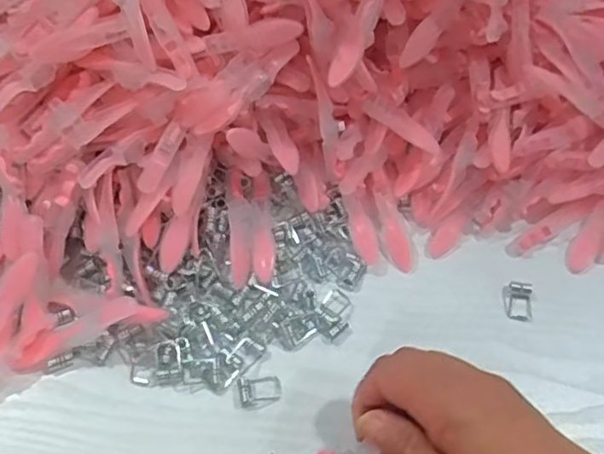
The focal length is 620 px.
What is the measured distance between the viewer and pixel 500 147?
1.237 ft

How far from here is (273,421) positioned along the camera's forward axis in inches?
12.91

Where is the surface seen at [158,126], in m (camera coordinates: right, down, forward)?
(-0.081, -0.056, 0.349)

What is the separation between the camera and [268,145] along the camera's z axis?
376 mm

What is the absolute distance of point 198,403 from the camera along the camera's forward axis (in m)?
0.331

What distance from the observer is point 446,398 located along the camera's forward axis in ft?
0.901

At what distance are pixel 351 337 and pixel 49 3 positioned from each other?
24.7 cm

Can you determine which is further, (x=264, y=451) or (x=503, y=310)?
(x=503, y=310)

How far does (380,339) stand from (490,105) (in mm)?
158

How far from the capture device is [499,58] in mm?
412

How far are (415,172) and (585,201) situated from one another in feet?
0.379

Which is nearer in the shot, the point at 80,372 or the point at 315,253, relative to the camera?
the point at 80,372

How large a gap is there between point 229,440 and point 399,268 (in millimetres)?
145

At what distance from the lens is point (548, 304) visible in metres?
0.373

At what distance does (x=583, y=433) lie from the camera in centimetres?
33.2

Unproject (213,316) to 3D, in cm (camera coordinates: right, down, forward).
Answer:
(-4.9, 5.0, 34.7)

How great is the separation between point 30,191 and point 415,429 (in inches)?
9.56

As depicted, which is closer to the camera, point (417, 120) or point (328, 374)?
point (328, 374)

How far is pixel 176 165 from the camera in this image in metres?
0.353

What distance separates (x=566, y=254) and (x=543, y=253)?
1.5 centimetres

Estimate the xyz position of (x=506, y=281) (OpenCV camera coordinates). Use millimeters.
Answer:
(125, 33, 381)
